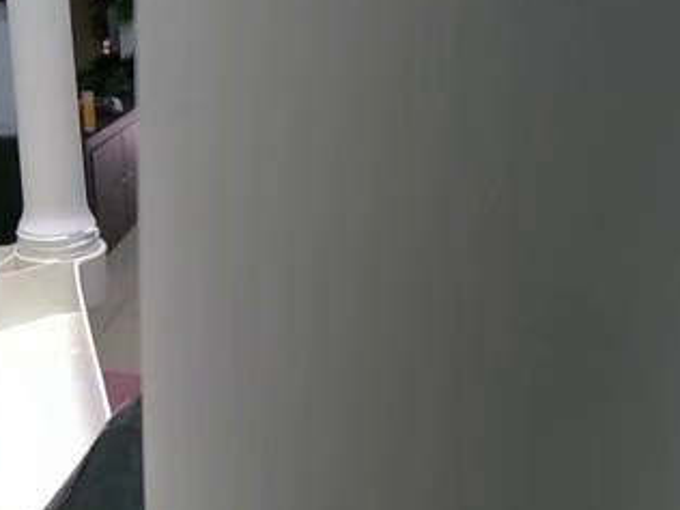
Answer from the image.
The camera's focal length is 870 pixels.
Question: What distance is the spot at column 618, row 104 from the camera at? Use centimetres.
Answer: ~5 cm

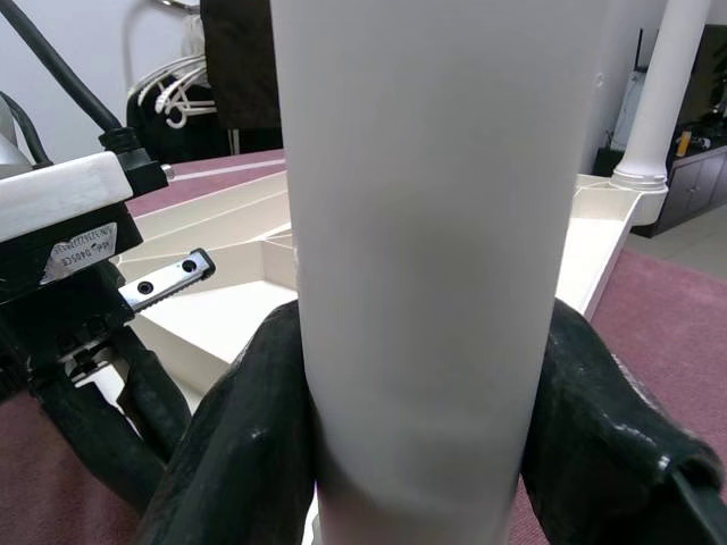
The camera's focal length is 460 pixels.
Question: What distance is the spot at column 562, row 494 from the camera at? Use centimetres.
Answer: ~6 cm

